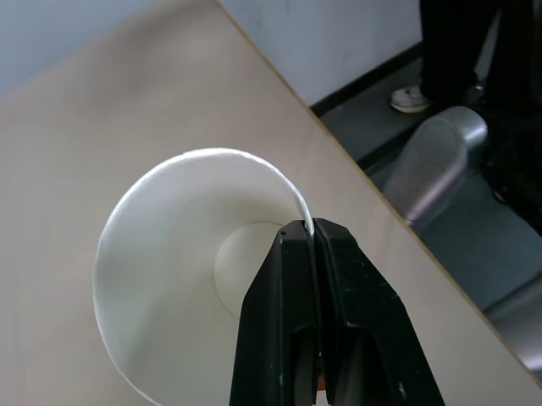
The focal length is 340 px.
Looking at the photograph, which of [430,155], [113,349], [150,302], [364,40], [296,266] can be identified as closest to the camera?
[296,266]

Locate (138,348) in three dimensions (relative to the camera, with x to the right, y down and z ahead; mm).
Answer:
(-39, 43, 99)

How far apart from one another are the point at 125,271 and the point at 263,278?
6.1 cm

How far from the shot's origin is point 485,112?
385mm

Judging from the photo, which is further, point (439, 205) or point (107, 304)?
point (439, 205)

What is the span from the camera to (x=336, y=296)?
0.205ft

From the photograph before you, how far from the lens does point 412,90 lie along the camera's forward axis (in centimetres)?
107.5

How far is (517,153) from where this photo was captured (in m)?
0.344

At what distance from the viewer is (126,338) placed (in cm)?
9.9

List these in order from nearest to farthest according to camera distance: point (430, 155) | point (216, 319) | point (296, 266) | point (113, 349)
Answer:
point (296, 266) < point (113, 349) < point (216, 319) < point (430, 155)

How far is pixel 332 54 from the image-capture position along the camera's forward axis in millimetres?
883

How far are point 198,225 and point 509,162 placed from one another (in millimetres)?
360

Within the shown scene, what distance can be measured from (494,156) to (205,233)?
363 mm

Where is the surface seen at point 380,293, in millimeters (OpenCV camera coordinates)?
(21, 17, 65)

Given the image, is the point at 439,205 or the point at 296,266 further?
the point at 439,205

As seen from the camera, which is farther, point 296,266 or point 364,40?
point 364,40

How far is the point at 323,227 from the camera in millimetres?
83

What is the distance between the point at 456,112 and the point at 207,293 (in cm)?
38.2

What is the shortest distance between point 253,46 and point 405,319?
0.422m

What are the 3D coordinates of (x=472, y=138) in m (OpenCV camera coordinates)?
(0.232, -0.076, 0.379)

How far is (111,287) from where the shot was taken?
0.337 feet

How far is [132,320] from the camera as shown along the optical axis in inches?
4.11

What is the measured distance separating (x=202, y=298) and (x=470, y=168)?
0.382 m
